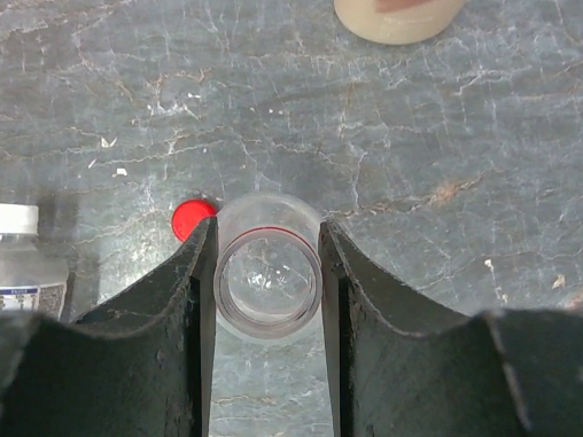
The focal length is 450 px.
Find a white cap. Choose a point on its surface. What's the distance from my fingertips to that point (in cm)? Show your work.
Where the fingertips would meet: pixel (270, 230), depth ≈ 14.9 cm
White cap: pixel (5, 218), depth ≈ 28.0 cm
Ahead = object depth − fingertip depth = 28.0 − 14.9 = 13.1 cm
Right of the fingertips ≈ -16.8 cm
Down from the fingertips ≈ 0.8 cm
Total distance = √(ahead² + right² + down²) = √(13.1² + (-16.8)² + 0.8²) = 21.3 cm
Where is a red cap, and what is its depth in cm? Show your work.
Pixel: (191, 212)
Edges: (173, 229), (207, 202)
Size in pixels = √((207 − 173)² + (229 − 202)²) = 43 px
Actual size ≈ 3.0 cm
Depth = focal length × actual size / size in pixels = 450 × 3.0 / 43 = 31.4 cm
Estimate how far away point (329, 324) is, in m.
0.12
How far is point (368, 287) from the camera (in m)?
0.09
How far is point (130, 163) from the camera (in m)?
0.33
